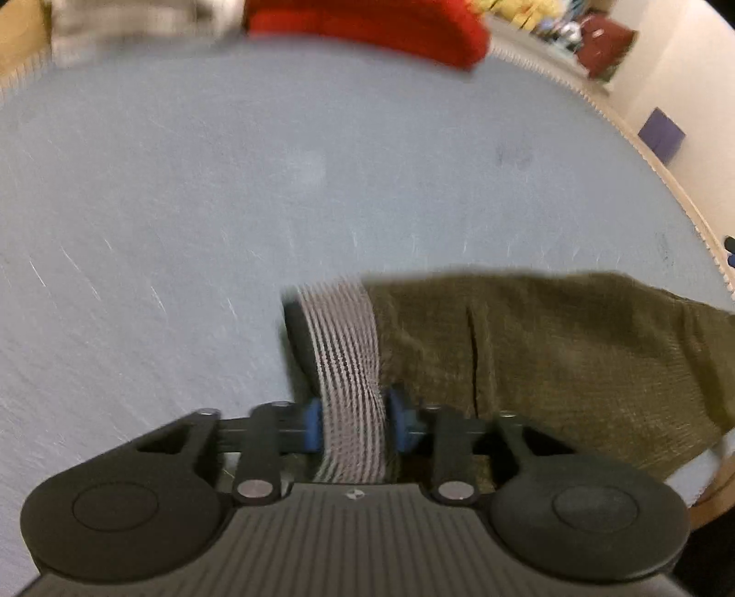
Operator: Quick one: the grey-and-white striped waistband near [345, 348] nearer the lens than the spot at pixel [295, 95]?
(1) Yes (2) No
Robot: 1
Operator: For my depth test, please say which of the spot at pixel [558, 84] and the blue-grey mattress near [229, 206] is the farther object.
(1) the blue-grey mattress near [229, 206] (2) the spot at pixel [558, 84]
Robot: 2
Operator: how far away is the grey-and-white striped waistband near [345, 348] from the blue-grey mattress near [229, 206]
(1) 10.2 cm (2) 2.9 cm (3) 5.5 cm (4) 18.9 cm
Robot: 4
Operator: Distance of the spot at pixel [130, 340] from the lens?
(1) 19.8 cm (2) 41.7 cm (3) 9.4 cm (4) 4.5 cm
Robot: 1
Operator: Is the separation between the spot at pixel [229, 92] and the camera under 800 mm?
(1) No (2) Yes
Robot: 2
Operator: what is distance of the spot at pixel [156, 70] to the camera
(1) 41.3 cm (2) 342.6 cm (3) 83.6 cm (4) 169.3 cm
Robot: 1
